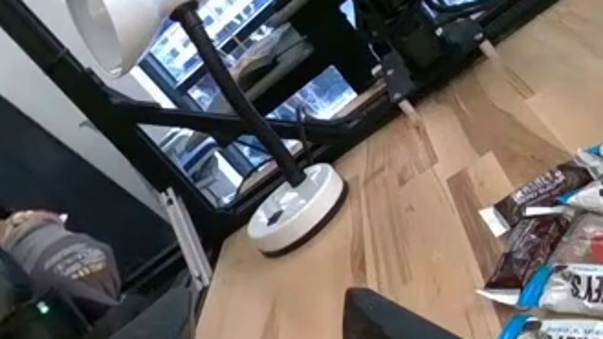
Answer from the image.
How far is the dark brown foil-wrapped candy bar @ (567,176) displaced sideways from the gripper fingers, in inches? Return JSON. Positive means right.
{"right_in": 8.2}
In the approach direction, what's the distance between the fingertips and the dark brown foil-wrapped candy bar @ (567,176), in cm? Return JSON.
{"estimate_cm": 26.9}
